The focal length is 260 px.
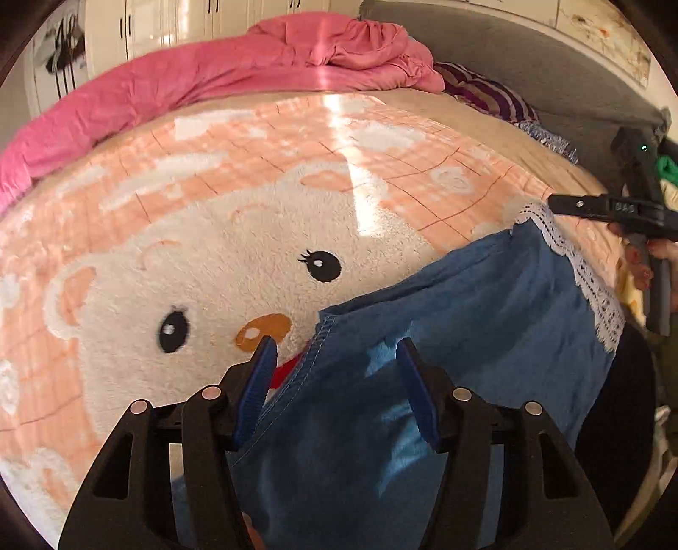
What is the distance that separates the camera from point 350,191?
0.823 ft

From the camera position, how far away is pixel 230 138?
1.008 feet

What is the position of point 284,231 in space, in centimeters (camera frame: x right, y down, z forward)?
(-4.2, -3.9, 20.8)

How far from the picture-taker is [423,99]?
2.151 ft

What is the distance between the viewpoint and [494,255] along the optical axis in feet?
0.634

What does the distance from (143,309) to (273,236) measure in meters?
0.118

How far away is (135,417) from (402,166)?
341mm

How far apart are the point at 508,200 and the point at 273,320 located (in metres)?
0.327

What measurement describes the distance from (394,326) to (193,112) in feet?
2.019

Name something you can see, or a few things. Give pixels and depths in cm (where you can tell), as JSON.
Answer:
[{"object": "blue denim pants", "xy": [465, 322], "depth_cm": 15.2}, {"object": "white lace hem", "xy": [593, 287]}, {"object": "pink duvet", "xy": [212, 72], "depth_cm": 45.2}, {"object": "orange bear blanket", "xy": [212, 236], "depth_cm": 19.8}, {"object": "striped pillow", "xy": [487, 93], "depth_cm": 74.3}, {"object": "grey headboard", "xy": [530, 63]}]

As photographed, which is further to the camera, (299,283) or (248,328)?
(299,283)

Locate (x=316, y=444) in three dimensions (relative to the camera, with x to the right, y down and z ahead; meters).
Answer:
(-0.009, 0.077, 0.104)

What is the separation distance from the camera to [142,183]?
24.2 cm

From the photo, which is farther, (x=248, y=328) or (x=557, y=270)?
(x=557, y=270)

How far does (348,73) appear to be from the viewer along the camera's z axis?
574 mm

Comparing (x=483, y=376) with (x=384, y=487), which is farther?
(x=483, y=376)

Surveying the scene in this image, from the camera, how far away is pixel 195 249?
0.616 feet

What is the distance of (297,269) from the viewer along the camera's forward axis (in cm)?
18.6
